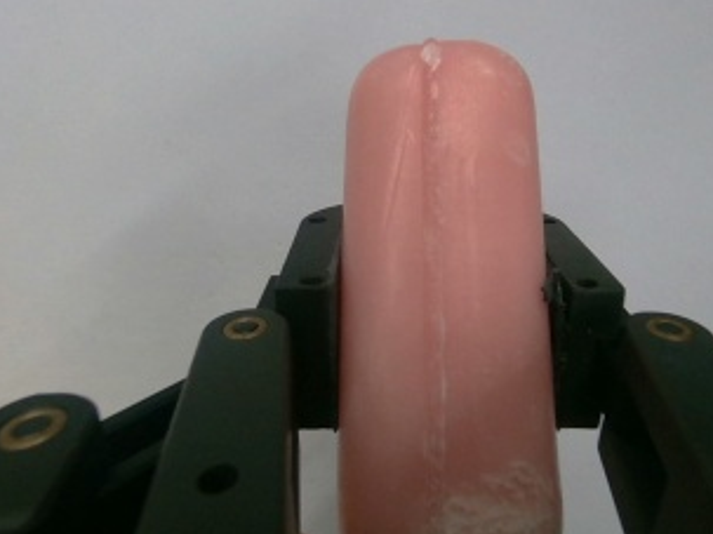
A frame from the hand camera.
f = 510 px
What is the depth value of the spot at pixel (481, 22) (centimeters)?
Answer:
20.3 centimeters
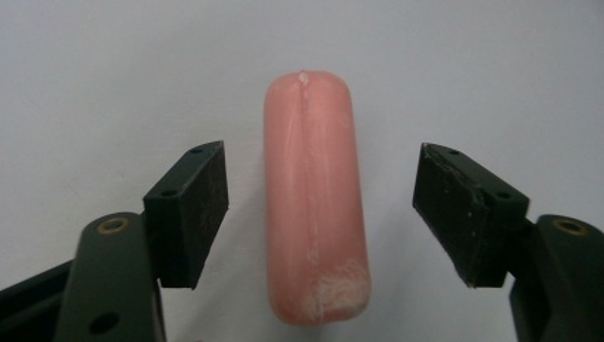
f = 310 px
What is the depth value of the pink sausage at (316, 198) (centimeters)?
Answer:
8.9 centimeters
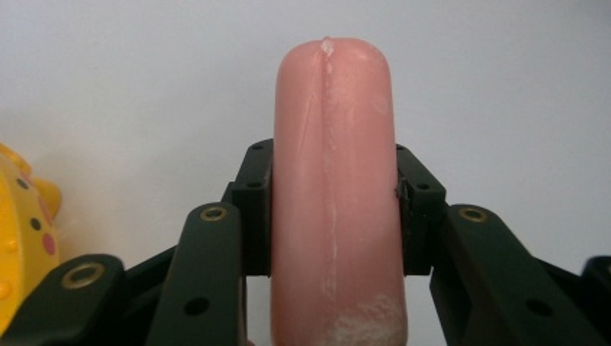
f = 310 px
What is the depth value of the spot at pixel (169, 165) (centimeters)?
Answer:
19.4 centimeters
